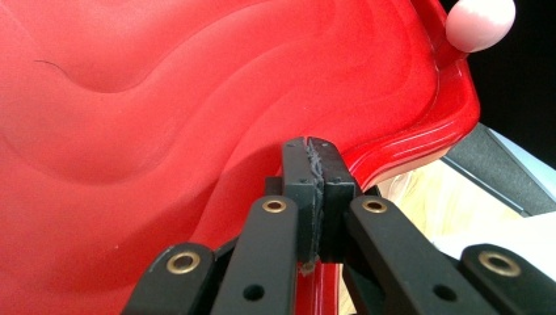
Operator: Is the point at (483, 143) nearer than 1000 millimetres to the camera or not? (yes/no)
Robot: No
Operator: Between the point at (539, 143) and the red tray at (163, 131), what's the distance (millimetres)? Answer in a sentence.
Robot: Going straight from the point at (539, 143) to the red tray at (163, 131) covers 887 millimetres.
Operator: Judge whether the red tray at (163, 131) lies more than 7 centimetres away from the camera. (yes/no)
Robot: Yes
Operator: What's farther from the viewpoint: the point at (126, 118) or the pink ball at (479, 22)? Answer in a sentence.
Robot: Checking the point at (126, 118) against the pink ball at (479, 22), the farther from the camera turns out to be the pink ball at (479, 22).
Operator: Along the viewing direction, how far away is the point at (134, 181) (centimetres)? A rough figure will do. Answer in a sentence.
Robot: Relative to the camera, the point at (134, 181) sits at a depth of 9 centimetres.
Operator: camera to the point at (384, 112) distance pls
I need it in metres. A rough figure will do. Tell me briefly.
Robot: The depth of the point at (384, 112) is 0.15 metres.
